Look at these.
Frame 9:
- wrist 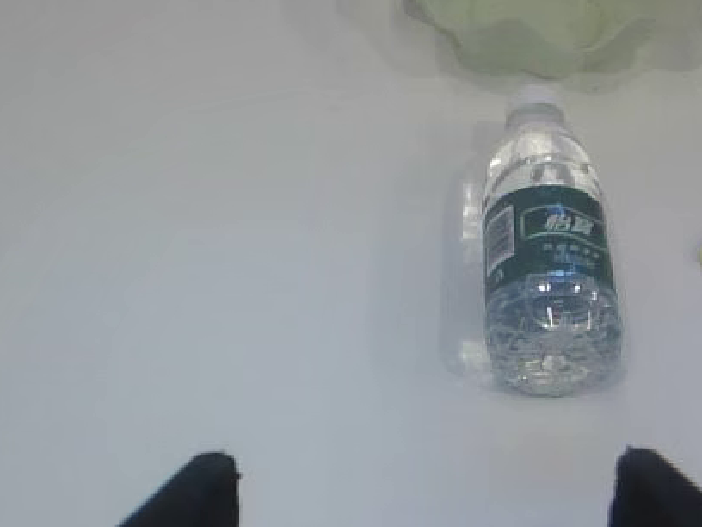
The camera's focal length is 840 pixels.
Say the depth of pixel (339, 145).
Roughly 19.6 inches.
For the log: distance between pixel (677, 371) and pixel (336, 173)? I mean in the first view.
Just about 8.4 inches.
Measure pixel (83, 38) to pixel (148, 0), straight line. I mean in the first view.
2.2 inches
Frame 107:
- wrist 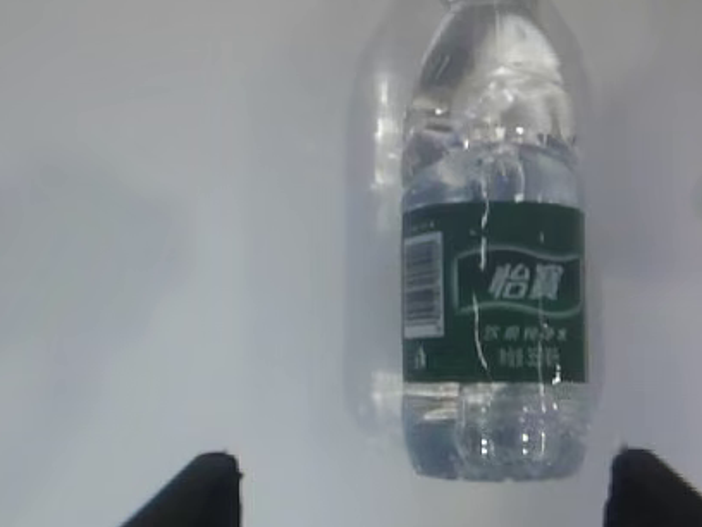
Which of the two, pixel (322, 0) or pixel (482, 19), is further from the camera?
Farther: pixel (322, 0)
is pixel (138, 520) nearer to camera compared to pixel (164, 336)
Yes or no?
Yes.
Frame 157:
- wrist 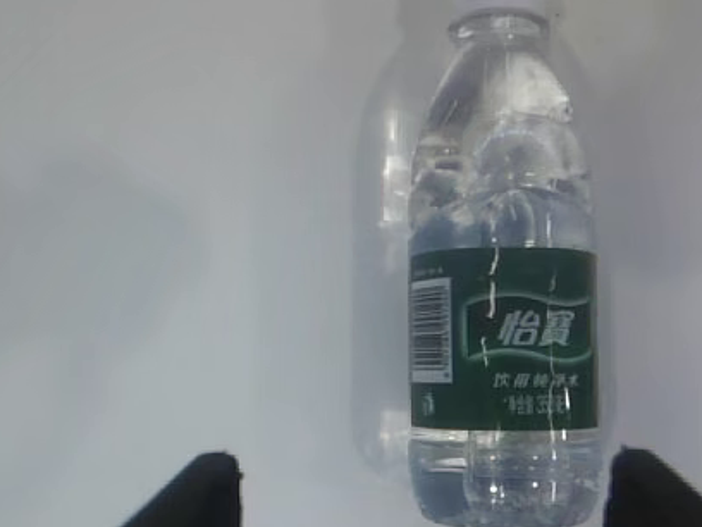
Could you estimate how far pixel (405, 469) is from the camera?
I'd say 11.6 inches.
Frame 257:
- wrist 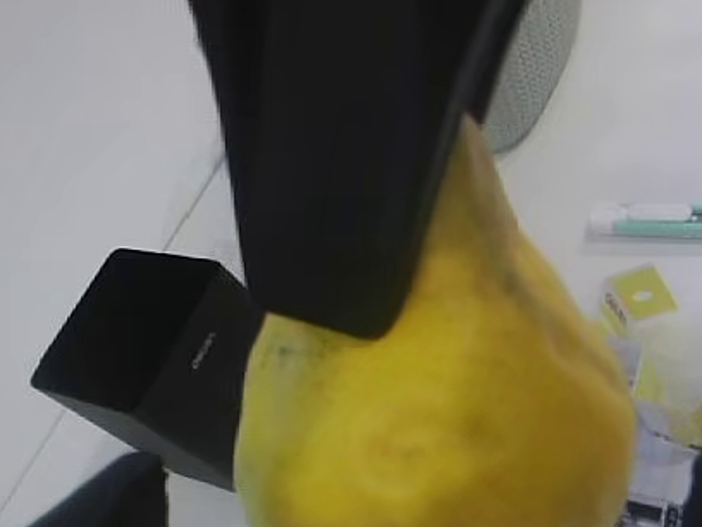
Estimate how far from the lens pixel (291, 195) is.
Approximately 3.8 inches.
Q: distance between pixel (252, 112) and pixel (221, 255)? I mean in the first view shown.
4.4 inches
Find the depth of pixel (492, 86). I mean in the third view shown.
10.4 inches or so.
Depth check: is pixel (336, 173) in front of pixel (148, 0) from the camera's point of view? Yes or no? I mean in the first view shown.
Yes.
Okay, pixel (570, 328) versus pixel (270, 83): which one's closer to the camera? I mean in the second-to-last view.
Going with pixel (570, 328).
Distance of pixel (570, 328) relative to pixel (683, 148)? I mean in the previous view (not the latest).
Just about 4.0 inches.
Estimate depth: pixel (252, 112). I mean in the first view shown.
Looks like 20.4 inches.
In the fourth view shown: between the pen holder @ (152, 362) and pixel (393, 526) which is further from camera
The pen holder @ (152, 362), it's more distant.
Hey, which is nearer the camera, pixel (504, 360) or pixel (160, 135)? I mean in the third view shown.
That's pixel (504, 360).
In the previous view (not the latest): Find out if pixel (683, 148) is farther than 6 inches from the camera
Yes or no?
Yes.
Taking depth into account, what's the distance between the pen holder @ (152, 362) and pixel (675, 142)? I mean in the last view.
10.7 inches
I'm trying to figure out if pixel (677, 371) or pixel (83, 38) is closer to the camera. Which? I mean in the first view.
Pixel (677, 371) is closer to the camera.
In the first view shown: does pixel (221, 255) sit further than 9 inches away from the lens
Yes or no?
Yes.
